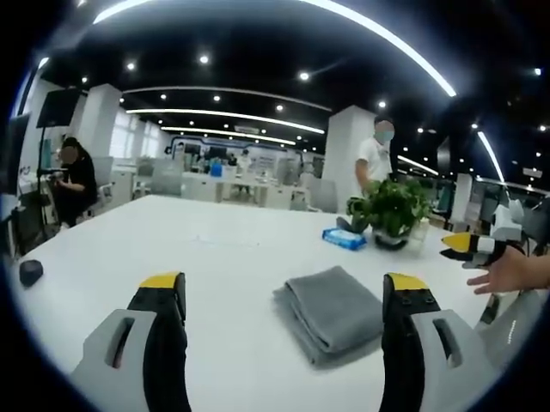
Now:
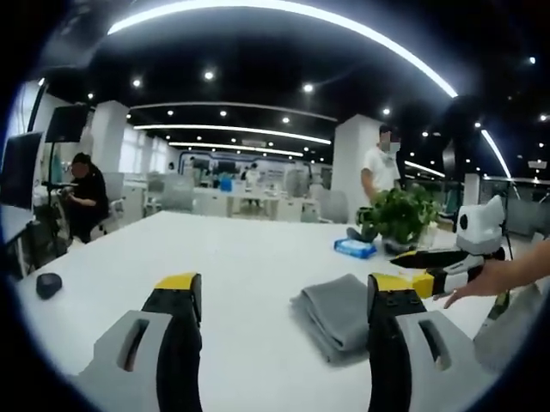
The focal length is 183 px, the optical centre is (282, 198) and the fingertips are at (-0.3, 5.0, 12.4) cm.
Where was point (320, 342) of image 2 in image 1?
[303, 342]
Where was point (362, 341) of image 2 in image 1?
[353, 341]
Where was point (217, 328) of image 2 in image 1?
[201, 318]
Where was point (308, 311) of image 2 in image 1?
[292, 306]
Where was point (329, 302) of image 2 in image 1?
[315, 297]
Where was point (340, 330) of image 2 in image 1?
[326, 329]
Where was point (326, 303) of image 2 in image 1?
[311, 298]
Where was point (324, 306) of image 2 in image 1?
[309, 301]
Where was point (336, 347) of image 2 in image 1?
[321, 348]
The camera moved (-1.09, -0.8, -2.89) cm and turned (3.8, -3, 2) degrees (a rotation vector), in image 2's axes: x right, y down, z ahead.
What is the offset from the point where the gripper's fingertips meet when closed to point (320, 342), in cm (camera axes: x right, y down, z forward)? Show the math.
Same point in image 1: (303, 342)
Lens distortion: too large to triangulate
Depth by eye ≈ 22.7 cm
Right of the camera ≈ 6.3 cm
Down from the camera ≈ 23.8 cm
From the fingertips = (right, down, depth) − fingertips = (6.3, 23.8, 22.7) − (-0.3, 5.0, 12.4) = (6.6, 18.8, 10.3) cm
Between the fingers? no
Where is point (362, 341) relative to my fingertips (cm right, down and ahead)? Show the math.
Same point in image 1: (353, 341)
Lens distortion: too large to triangulate
Depth by eye ≈ 19.2 cm
Right of the camera ≈ 12.0 cm
Down from the camera ≈ 21.5 cm
From the fingertips = (right, down, depth) − fingertips = (12.0, 21.5, 19.2) − (-0.3, 5.0, 12.4) = (12.3, 16.5, 6.8) cm
Between the fingers? no
